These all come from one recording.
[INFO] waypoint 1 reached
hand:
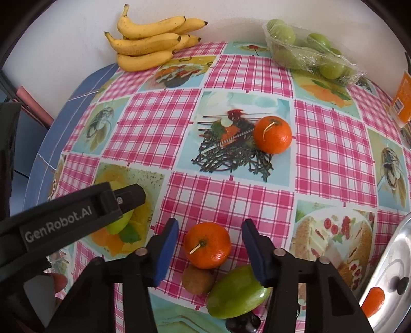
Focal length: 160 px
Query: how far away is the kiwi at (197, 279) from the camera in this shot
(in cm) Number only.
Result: 10.2
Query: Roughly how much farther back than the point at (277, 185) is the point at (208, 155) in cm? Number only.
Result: 2.3
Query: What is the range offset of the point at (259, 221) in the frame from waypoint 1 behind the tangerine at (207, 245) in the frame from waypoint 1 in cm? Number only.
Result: 2.5
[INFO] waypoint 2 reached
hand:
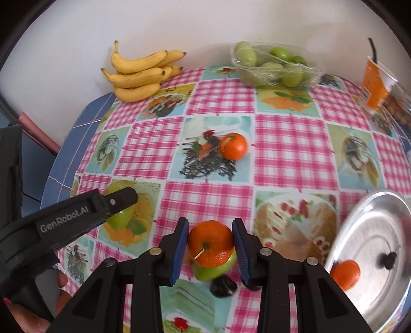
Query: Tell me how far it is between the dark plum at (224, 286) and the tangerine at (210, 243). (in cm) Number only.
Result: 7.4
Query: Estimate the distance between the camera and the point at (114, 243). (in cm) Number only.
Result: 20.3
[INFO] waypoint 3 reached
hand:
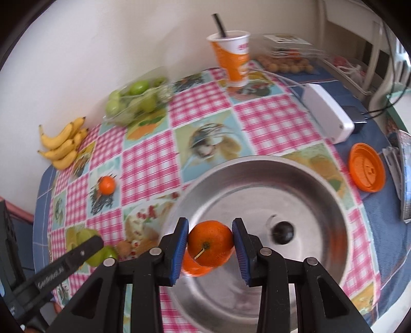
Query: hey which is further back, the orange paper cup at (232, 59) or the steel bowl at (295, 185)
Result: orange paper cup
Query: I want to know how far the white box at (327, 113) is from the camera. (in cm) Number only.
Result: 18.3
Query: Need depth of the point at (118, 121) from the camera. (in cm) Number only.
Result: 29.9
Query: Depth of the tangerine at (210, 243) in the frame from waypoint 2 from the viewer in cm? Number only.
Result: 10.3
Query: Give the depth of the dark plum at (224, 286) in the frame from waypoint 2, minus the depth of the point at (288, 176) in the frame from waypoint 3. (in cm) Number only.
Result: -4.6
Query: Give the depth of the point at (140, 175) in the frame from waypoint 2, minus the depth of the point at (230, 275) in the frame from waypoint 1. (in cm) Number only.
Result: 14.1
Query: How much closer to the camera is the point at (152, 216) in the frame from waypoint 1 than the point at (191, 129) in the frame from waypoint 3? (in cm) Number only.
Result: 12.5
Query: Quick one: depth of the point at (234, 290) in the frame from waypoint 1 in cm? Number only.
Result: 8.6
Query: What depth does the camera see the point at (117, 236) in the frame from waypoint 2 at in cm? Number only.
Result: 20.6
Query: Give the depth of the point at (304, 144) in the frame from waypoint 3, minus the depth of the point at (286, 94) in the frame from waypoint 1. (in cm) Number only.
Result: 4.5
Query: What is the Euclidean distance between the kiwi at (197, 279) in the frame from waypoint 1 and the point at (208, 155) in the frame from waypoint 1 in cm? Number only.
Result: 11.4
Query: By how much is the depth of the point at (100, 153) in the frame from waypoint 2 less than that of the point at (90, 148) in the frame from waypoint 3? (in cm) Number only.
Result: 6.3
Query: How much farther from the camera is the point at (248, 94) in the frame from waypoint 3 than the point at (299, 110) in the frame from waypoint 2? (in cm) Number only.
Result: 6.1
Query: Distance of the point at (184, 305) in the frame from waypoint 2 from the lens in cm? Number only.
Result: 14.8
